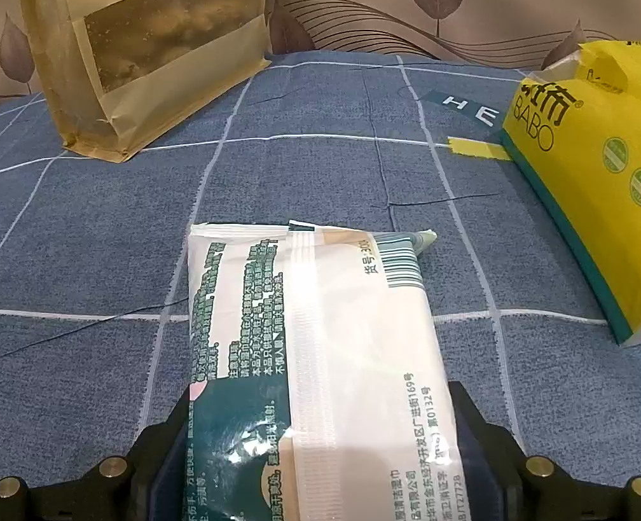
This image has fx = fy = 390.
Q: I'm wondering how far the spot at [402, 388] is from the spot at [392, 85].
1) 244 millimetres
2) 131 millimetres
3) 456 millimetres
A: 1) 244 millimetres
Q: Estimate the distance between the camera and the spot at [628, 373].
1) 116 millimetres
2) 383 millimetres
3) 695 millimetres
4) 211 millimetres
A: 1) 116 millimetres
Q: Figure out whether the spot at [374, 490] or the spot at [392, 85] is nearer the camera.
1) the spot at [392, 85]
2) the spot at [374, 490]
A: 2) the spot at [374, 490]
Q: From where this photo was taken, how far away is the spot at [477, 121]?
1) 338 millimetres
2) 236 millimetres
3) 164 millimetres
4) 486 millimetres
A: 2) 236 millimetres
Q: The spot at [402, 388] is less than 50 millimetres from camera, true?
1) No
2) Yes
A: 1) No
